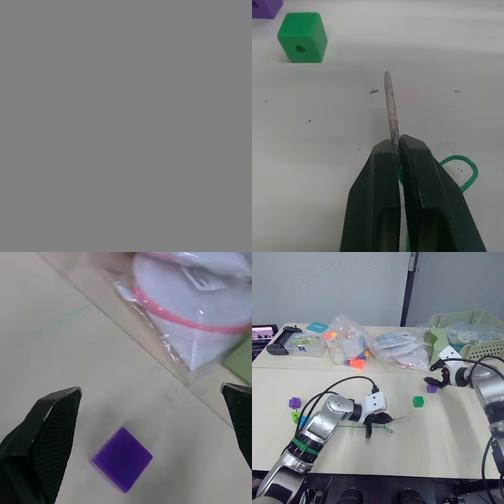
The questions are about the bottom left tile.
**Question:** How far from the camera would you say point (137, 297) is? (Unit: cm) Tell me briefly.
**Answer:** Along the camera's viewing axis, point (137, 297) is 23.5cm out.

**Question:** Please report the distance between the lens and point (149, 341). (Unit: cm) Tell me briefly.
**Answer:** Along the camera's viewing axis, point (149, 341) is 23.0cm out.

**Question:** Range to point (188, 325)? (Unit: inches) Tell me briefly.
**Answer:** The z-distance from the camera to point (188, 325) is 8.9in.

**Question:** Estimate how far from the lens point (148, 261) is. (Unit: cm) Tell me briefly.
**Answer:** Measured from the camera, point (148, 261) is 24.2cm away.

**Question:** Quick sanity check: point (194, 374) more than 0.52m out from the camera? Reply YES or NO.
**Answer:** NO

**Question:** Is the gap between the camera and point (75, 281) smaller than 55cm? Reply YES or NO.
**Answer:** YES

